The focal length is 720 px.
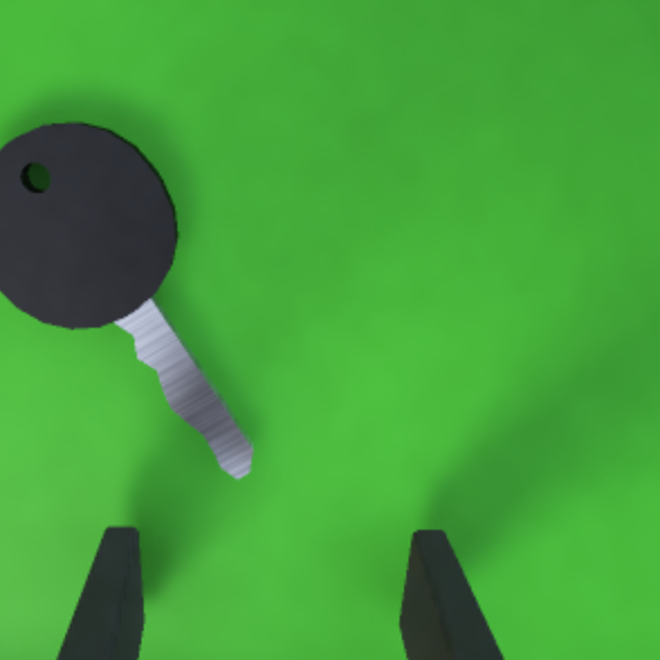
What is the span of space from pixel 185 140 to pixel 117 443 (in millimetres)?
47

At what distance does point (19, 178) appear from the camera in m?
0.093

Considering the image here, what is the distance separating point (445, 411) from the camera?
0.374 ft

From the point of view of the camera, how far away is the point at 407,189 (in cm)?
10.3

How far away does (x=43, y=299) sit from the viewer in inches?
3.86

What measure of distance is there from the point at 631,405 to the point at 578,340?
0.048 feet

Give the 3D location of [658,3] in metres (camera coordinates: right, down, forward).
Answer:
(0.041, -0.041, 0.099)

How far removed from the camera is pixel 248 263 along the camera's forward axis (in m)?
0.103

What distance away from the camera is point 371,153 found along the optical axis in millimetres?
101

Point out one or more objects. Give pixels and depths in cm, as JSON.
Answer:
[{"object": "key", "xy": [97, 257], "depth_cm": 9.7}]

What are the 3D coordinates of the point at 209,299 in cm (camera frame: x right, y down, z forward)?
(-1.8, -0.4, 10.4)

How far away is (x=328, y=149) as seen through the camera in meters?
0.100

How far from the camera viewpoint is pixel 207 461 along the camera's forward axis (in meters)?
0.112
